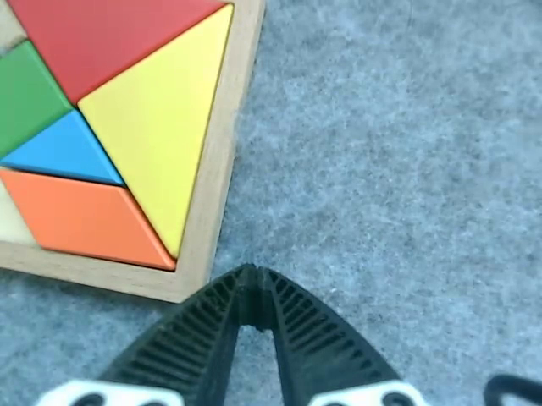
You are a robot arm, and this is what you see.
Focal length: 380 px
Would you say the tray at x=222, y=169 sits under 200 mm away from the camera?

Yep

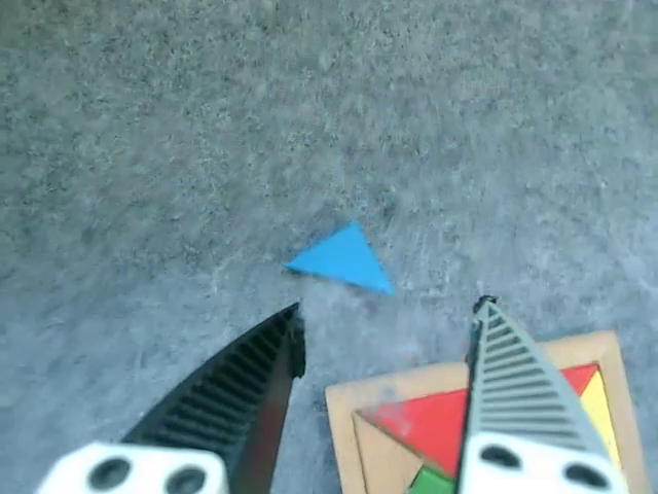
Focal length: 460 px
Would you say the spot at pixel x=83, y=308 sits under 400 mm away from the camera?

Yep

